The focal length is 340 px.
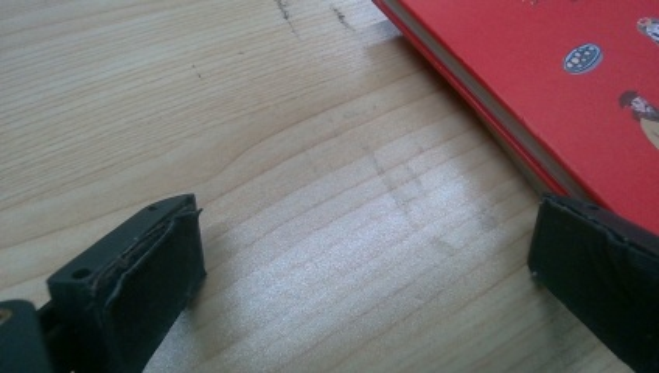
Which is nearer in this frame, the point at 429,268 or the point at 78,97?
the point at 429,268

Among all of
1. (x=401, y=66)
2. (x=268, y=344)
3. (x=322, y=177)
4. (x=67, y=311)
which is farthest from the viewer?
(x=401, y=66)

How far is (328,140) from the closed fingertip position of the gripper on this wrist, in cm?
2.5

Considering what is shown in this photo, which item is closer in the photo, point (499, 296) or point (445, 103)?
point (499, 296)

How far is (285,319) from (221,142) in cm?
6.2

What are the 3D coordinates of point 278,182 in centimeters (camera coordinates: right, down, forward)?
(-1.6, -0.1, 10.9)

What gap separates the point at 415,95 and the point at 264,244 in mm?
75

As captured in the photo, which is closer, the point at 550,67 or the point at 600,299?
the point at 600,299

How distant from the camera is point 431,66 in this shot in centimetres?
13.0

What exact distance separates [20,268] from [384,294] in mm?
106

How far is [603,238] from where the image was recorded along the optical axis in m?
0.06

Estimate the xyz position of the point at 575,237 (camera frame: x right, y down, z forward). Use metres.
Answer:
(0.049, 0.010, 0.066)

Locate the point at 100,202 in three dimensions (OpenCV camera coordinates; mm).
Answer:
(-73, 5, 107)

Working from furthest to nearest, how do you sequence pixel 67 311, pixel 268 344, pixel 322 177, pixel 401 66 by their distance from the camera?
1. pixel 401 66
2. pixel 322 177
3. pixel 268 344
4. pixel 67 311

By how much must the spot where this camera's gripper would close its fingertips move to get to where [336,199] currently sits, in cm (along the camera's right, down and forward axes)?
(-0.8, -0.3, -0.7)

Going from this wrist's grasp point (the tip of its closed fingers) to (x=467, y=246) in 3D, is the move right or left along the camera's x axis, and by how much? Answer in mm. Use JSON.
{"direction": "right", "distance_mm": 31}

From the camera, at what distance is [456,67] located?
10.8 cm

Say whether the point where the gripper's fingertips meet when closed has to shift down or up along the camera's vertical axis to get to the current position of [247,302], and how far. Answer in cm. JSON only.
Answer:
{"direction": "down", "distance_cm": 2.5}

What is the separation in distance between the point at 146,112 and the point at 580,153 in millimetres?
138

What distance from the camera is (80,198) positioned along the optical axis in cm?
10.8

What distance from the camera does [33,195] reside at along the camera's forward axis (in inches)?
4.26

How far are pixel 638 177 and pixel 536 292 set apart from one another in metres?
0.04

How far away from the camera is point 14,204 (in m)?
0.11

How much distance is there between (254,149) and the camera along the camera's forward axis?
11.4 centimetres

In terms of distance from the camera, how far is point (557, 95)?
0.10 metres

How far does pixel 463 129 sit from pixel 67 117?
142mm

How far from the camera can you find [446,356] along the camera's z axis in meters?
0.09
